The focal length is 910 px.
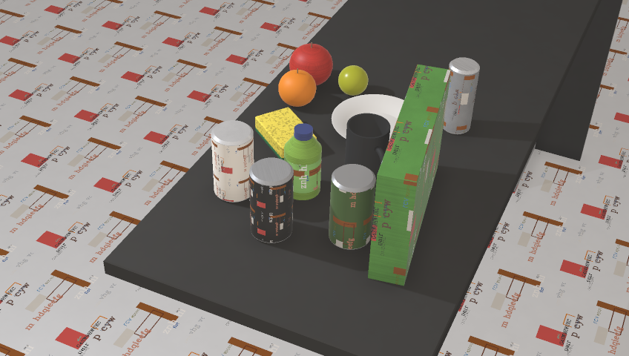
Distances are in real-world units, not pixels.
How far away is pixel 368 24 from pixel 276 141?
1.643ft

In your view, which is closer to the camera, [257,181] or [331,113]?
[257,181]

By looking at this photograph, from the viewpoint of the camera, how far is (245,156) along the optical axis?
56.24 inches

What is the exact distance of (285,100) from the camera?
1.677 meters

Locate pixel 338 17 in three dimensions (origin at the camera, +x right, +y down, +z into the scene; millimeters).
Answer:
(52, -347, 1972)

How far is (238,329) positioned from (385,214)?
1.266 m

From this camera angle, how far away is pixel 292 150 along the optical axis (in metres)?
1.441

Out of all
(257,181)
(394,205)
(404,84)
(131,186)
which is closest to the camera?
(394,205)

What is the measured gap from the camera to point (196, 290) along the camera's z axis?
1.325 metres

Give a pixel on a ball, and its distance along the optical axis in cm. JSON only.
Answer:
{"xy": [353, 80], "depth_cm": 169.6}

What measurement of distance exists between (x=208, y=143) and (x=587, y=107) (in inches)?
49.42

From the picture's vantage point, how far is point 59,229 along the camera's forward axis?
2.736 m

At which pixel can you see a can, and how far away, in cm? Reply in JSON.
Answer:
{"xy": [351, 206], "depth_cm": 134.1}

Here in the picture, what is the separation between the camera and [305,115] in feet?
5.510

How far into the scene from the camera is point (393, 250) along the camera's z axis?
4.283ft

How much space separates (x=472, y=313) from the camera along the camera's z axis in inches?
99.06

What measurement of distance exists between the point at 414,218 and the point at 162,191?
1716 millimetres

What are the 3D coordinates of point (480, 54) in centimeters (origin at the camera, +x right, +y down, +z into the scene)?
(33.9, -25.3, 186.7)
